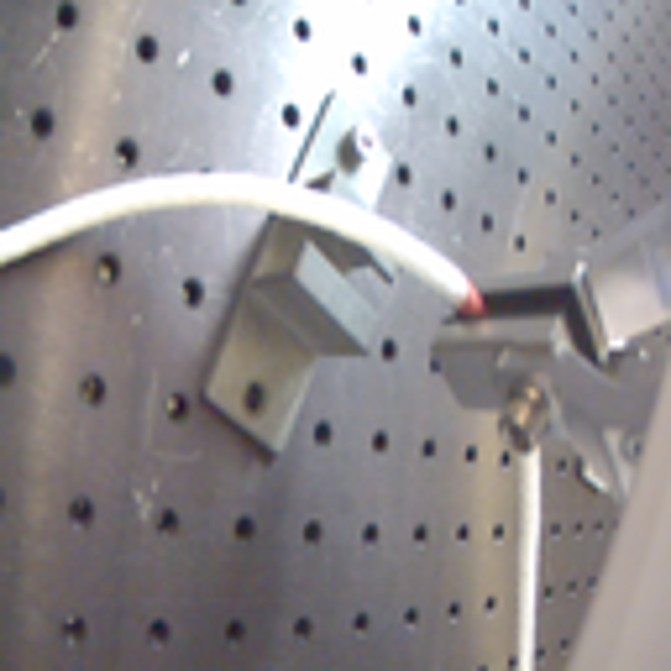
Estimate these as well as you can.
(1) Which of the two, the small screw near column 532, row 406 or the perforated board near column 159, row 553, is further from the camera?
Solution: the perforated board
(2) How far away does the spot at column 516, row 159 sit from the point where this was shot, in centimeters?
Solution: about 23.2 centimeters
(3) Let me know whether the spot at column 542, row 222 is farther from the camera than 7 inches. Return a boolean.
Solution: true
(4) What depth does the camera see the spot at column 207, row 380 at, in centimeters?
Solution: about 14.5 centimeters
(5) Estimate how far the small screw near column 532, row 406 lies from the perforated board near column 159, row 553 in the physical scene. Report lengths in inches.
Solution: about 3.8 inches
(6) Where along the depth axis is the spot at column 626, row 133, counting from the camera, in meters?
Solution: about 0.310 meters
